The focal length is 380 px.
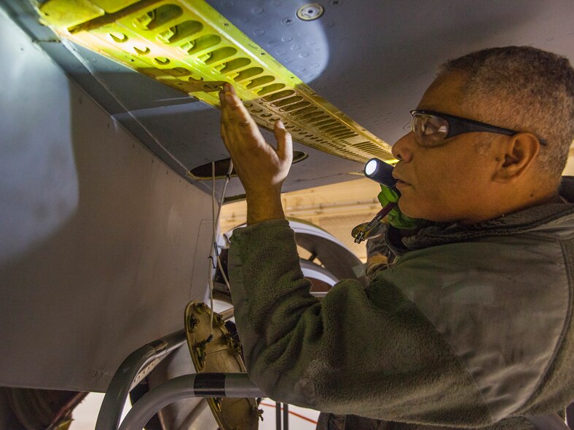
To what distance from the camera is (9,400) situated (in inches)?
56.7

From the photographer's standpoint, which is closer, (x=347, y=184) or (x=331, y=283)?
(x=331, y=283)

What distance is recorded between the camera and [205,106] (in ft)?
3.10

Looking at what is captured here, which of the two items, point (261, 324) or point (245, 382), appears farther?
point (245, 382)

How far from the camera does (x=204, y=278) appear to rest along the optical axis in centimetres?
162

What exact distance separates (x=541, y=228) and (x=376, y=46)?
0.44 metres

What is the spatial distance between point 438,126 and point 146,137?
786 mm

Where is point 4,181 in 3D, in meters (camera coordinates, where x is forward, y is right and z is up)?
(0.64, -0.48, 0.06)

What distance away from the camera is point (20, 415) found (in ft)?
4.77

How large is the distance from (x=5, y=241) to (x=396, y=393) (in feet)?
2.25

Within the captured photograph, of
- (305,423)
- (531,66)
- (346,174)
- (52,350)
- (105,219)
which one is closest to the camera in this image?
(531,66)

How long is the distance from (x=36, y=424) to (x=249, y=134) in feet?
5.01

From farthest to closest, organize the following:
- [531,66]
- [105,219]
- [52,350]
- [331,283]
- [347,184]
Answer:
[347,184] > [331,283] > [105,219] > [52,350] > [531,66]

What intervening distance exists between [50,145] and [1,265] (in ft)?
0.81

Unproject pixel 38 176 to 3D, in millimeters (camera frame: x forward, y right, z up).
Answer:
(725, -479, 74)

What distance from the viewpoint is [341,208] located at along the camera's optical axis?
5758 mm

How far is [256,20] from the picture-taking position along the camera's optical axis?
64 centimetres

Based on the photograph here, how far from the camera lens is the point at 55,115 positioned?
2.47 feet

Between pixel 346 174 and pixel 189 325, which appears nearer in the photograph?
pixel 189 325

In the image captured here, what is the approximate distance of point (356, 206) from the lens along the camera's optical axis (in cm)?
565

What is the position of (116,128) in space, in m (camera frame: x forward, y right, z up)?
(0.97, -0.44, 0.22)

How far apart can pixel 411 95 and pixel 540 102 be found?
347 mm

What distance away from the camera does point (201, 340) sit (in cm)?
105
